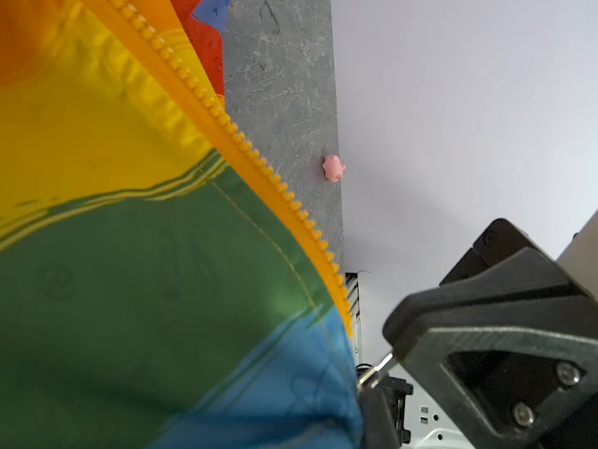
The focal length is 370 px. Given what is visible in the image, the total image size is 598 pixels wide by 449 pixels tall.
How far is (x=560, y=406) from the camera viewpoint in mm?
102

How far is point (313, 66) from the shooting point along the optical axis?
1.856 ft

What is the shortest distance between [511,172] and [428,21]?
0.962 ft

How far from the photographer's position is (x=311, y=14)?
558mm

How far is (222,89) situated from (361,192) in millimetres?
423

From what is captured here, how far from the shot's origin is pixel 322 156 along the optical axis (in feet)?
1.988

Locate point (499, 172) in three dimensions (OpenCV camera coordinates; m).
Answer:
(0.364, -0.089, 0.631)

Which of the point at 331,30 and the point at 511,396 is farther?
the point at 331,30

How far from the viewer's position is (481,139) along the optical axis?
631 mm

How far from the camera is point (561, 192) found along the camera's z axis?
1.967ft

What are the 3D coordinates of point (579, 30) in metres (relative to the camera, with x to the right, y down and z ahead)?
(0.457, -0.295, 0.539)

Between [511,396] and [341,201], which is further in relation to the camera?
[341,201]

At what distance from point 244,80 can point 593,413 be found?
15.03 inches

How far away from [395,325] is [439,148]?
24.97 inches

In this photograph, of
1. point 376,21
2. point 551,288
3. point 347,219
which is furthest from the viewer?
point 347,219

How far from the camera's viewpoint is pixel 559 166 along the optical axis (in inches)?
23.33

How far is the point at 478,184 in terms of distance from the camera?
0.649 m
